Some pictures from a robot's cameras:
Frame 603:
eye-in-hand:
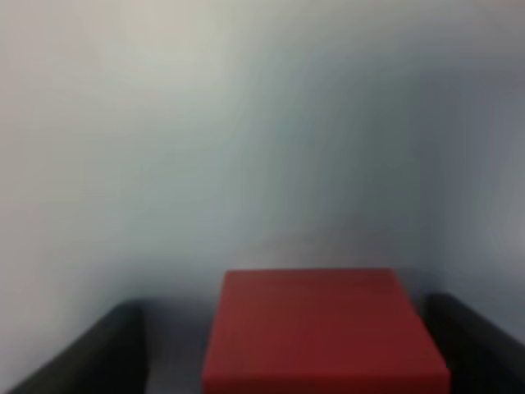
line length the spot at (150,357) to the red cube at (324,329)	48 millimetres.
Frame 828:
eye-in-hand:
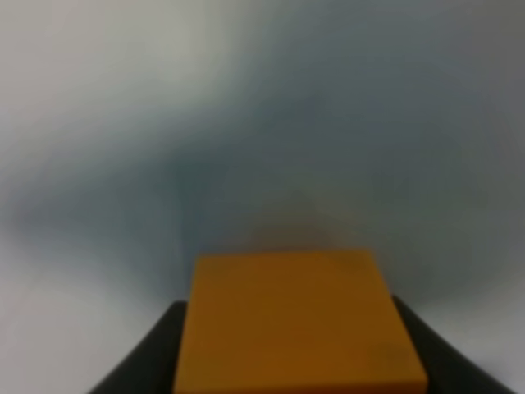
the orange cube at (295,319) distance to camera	94 millimetres.
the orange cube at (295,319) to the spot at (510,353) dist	69 millimetres.
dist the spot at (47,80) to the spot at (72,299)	57 millimetres.
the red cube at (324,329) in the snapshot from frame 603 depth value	95 millimetres.
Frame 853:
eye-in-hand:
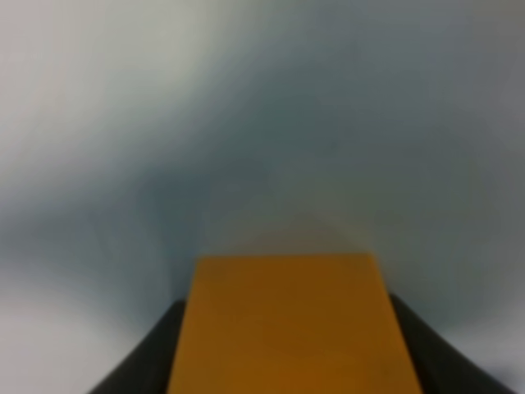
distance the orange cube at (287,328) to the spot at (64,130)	59 millimetres.
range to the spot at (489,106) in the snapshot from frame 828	103 millimetres.
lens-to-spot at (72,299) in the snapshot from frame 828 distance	131 millimetres.
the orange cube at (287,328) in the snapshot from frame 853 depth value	96 millimetres.
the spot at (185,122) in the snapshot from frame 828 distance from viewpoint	110 millimetres.
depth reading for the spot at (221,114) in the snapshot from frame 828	108 millimetres.
